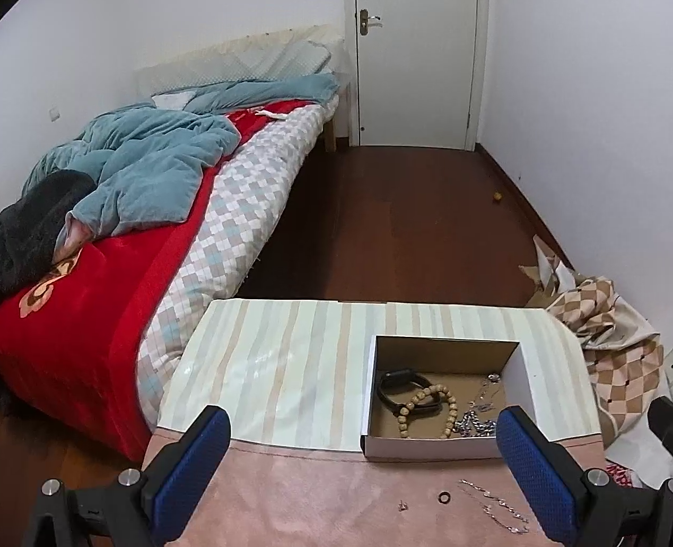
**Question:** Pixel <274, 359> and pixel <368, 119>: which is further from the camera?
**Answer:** Pixel <368, 119>.

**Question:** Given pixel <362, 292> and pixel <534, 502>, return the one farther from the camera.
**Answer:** Pixel <362, 292>.

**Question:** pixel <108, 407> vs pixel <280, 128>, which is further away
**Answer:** Pixel <280, 128>.

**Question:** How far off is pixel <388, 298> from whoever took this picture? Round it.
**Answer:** 43 inches.

